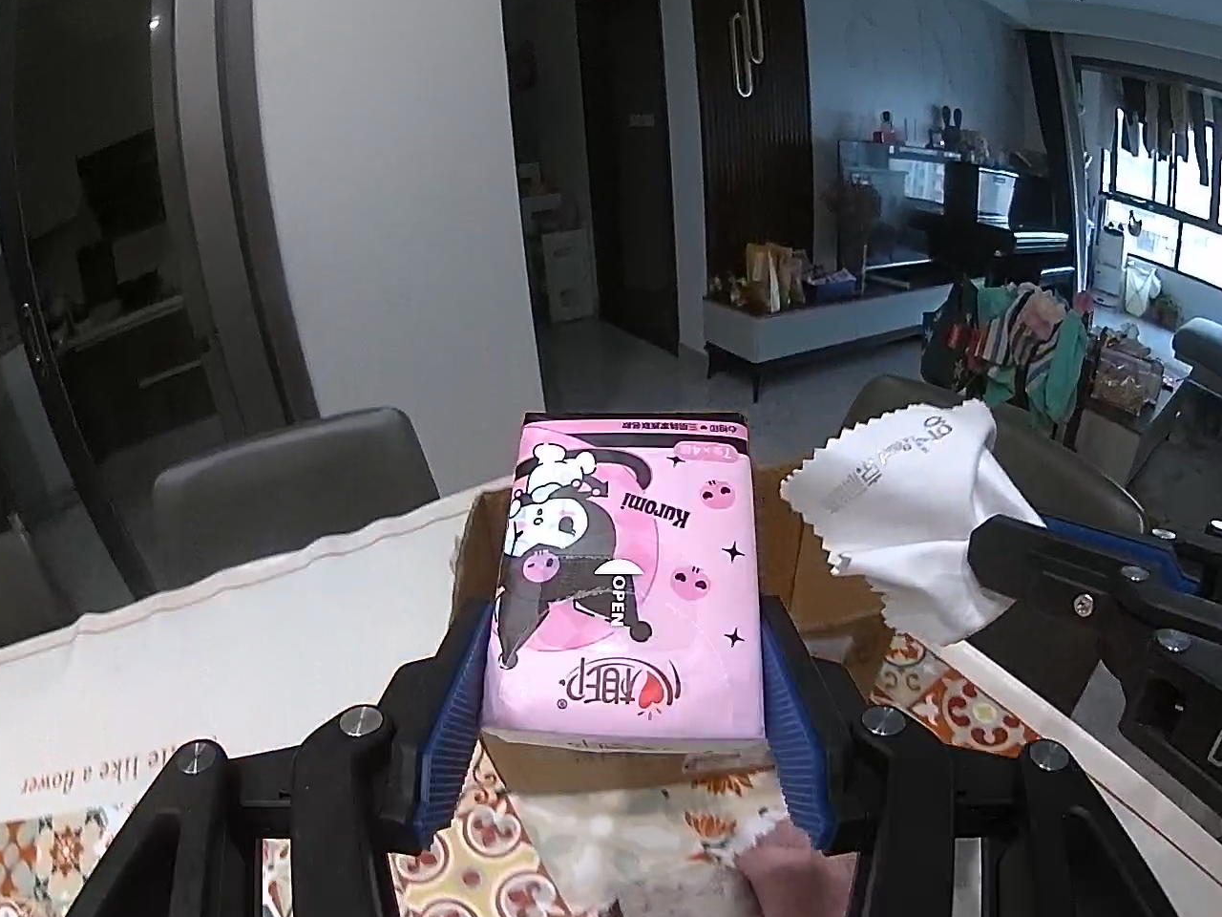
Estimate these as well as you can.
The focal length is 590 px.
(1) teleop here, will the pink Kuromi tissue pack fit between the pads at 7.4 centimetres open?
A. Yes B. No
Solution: A
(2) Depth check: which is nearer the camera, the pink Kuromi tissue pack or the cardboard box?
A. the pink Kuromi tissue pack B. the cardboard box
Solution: A
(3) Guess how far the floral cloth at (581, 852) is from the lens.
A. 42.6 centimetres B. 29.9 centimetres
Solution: B
